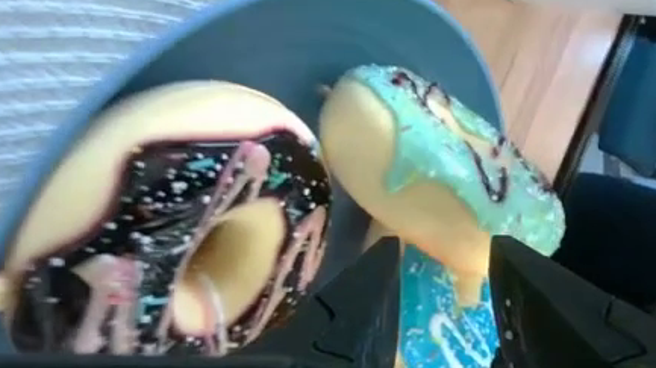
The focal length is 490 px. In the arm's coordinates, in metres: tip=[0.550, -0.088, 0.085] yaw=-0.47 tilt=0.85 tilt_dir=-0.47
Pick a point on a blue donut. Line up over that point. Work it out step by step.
Blue donut: at (434, 333)
Where the gripper would land: (317, 208)
Error right in the picture: about 0.031 m
Error up in the picture: about -0.050 m
Picture right, in the arm's axes = (cos(yaw), sin(yaw)) = (cos(-0.47), sin(-0.47)) = (0.892, -0.453)
Picture up, in the arm's axes = (-sin(yaw), cos(yaw)) = (0.453, 0.892)
Move = error right * picture right + error up * picture up = 0.031 * (0.892, -0.453) + (-0.050) * (0.453, 0.892) = (0.005, -0.059) m
Target = tip + move = (0.550, -0.088) + (0.005, -0.059) = (0.555, -0.147) m
Length of the move = sqrt(0.005^2 + (-0.059)^2) = 0.059 m
Already lined up (within 0.02 m)? 0.059 >= 0.02, so no
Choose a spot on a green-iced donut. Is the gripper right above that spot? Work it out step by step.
Green-iced donut: at (449, 165)
Where the gripper would land: (317, 208)
Error right in the picture: about 0.021 m
Error up in the picture: about 0.014 m
Picture right, in the arm's axes = (cos(yaw), sin(yaw)) = (cos(-0.47), sin(-0.47)) = (0.892, -0.453)
Picture up, in the arm's axes = (-sin(yaw), cos(yaw)) = (0.453, 0.892)
Move = error right * picture right + error up * picture up = 0.021 * (0.892, -0.453) + 0.014 * (0.453, 0.892) = (0.025, 0.003) m
Target = tip + move = (0.550, -0.088) + (0.025, 0.003) = (0.575, -0.085) m
Length of the move = sqrt(0.025^2 + 0.003^2) = 0.025 m
Lined up (within 0.02 m)? 0.025 >= 0.02, so no
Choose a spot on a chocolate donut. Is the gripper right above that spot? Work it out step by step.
Chocolate donut: at (185, 256)
Where the gripper would land: (317, 208)
Error right in the picture: about -0.040 m
Error up in the picture: about 0.004 m
Picture right, in the arm's axes = (cos(yaw), sin(yaw)) = (cos(-0.47), sin(-0.47)) = (0.892, -0.453)
Picture up, in the arm's axes = (-sin(yaw), cos(yaw)) = (0.453, 0.892)
Move = error right * picture right + error up * picture up = -0.040 * (0.892, -0.453) + 0.004 * (0.453, 0.892) = (-0.034, 0.022) m
Target = tip + move = (0.550, -0.088) + (-0.034, 0.022) = (0.516, -0.066) m
Length of the move = sqrt((-0.034)^2 + 0.022^2) = 0.040 m
Lined up (within 0.02 m)? 0.040 >= 0.02, so no
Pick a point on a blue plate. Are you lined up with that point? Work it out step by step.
Blue plate: at (352, 31)
Where the gripper would land: (317, 208)
Error right in the picture: about 0.024 m
Error up in the picture: about 0.045 m
Picture right, in the arm's axes = (cos(yaw), sin(yaw)) = (cos(-0.47), sin(-0.47)) = (0.892, -0.453)
Picture up, in the arm's axes = (-sin(yaw), cos(yaw)) = (0.453, 0.892)
Move = error right * picture right + error up * picture up = 0.024 * (0.892, -0.453) + 0.045 * (0.453, 0.892) = (0.042, 0.029) m
Target = tip + move = (0.550, -0.088) + (0.042, 0.029) = (0.592, -0.059) m
Length of the move = sqrt(0.042^2 + 0.029^2) = 0.051 m
Lined up (within 0.02 m)? 0.051 >= 0.02, so no
